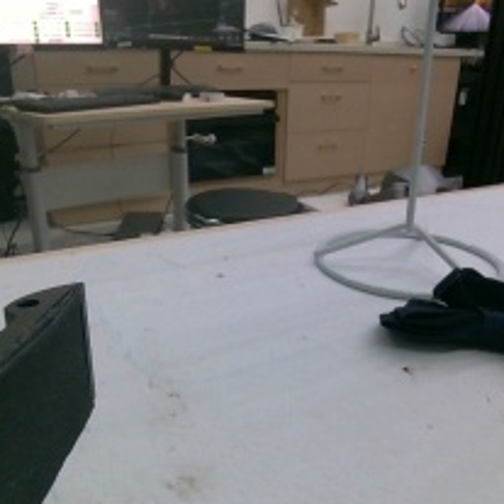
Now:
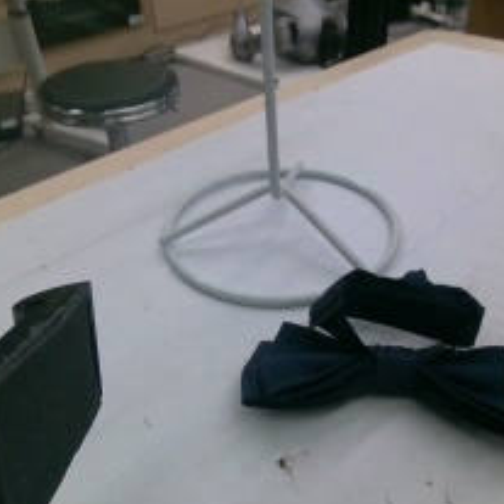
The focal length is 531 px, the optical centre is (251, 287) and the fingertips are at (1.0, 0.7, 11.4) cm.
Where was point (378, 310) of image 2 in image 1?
[487, 295]
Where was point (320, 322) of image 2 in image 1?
[440, 294]
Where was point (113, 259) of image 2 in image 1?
[276, 260]
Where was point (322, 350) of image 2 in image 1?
[442, 309]
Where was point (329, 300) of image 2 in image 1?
[449, 281]
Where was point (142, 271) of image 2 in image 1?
[298, 269]
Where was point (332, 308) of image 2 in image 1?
[451, 284]
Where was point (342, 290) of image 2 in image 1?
[459, 277]
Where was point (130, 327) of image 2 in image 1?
[289, 293]
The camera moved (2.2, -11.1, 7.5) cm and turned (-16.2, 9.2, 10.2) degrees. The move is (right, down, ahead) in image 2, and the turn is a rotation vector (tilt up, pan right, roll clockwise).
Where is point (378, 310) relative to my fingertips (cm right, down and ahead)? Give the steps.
Match in image 1: (487, 295)
Lens distortion: small
Corrected for the turn = (487, 295) rotated by (16.2, -9.2, -10.2) degrees = (384, 111)
Disparity in y = 111 − 310 = -199 px
Pixels from centre = 111 − 287 = -176 px
Depth = (focal length × move down − pixels from centre × move ahead) ÷ disparity = (531 × (-11.1) − (-176) × 7.5) ÷ (-199) = (-5894.1 − (-1320)) ÷ (-199) = -4574.1 ÷ (-199) = 23.0 cm
Right of the camera = (x − centre x) × depth ÷ focal length = (378 − 251) × 23.0 ÷ 531 = 5.5 cm
Down from the camera = (y − centre y) × depth ÷ focal length = (310 − 287) × 23.0 ÷ 531 = 1.0 cm
Offset = (right, down, depth) − fingertips = (5.5, 1.0, 23.0) − (1.0, 0.7, 11.4) = (4.5, 0.3, 11.6) cm
Would the fingertips close on that exact spot? no
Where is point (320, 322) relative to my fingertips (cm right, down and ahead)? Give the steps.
Match in image 1: (440, 294)
Lens distortion: small
Corrected for the turn = (440, 294) rotated by (16.2, -9.2, -10.2) degrees = (339, 117)
Disparity in y = 117 − 322 = -205 px
Pixels from centre = 117 − 287 = -170 px
Depth = (focal length × move down − pixels from centre × move ahead) ÷ disparity = (531 × (-11.1) − (-170) × 7.5) ÷ (-205) = (-5894.1 − (-1275)) ÷ (-205) = -4619.1 ÷ (-205) = 22.5 cm
Right of the camera = (x − centre x) × depth ÷ focal length = (320 − 251) × 22.5 ÷ 531 = 2.9 cm
Down from the camera = (y − centre y) × depth ÷ focal length = (322 − 287) × 22.5 ÷ 531 = 1.5 cm
Offset = (right, down, depth) − fingertips = (2.9, 1.5, 22.5) − (1.0, 0.7, 11.4) = (1.9, 0.8, 11.1) cm
Would the fingertips close on that exact spot? no
